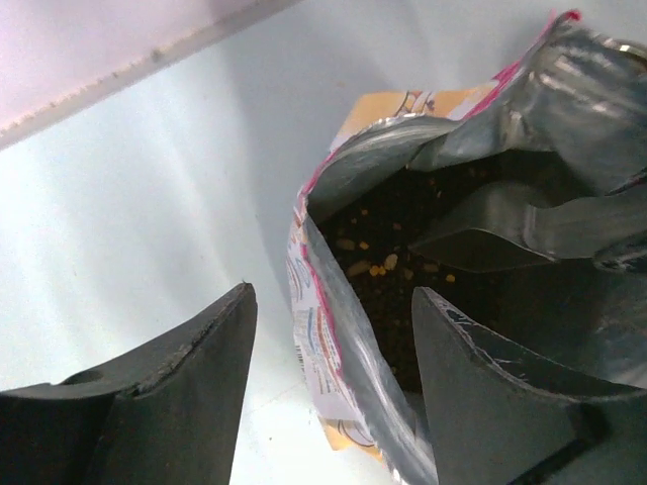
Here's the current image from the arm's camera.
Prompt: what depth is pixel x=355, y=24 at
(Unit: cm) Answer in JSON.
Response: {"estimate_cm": 49.5}

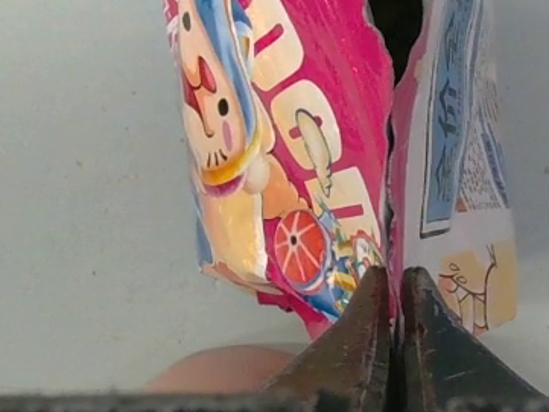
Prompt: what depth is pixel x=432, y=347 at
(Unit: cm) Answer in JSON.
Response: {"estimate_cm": 9.2}

